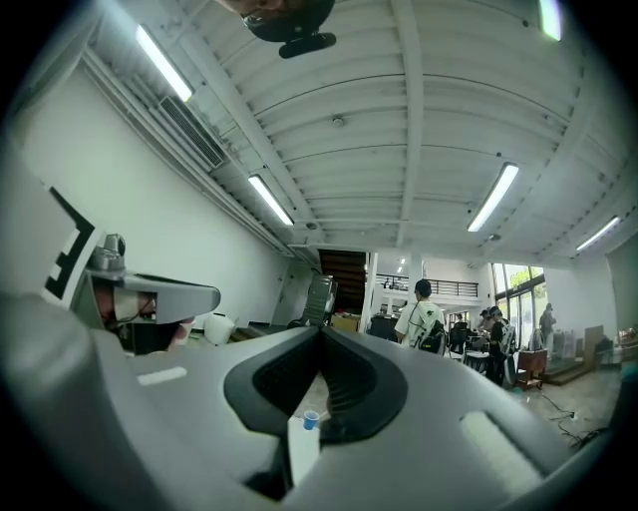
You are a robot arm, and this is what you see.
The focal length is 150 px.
Prompt: Is it the case that pixel (446, 231) lies farther from the camera than pixel (284, 229)?
(A) No
(B) Yes
Response: (A) No

Prompt: Is it the case that pixel (260, 122) lies farther from the camera than pixel (313, 200)?
(A) No
(B) Yes
Response: (A) No

Prompt: Is it the case that pixel (351, 120) lies farther from the camera than pixel (213, 150)?
(A) No
(B) Yes
Response: (A) No

Prompt: What's the depth to pixel (388, 194)?
(A) 1.9 meters
(B) 1.2 meters
(C) 3.1 meters
Response: (A) 1.9 meters

Prompt: How far do you reckon pixel (260, 122) is from pixel (388, 194)?
(A) 1.9 meters
(B) 1.1 meters
Response: (A) 1.9 meters

Prompt: What is the distance between pixel (213, 150) and pixel (446, 231), measured point to point?
(A) 0.5 meters
(B) 1.0 meters
(C) 2.0 meters
(D) 3.9 meters
Response: (D) 3.9 meters

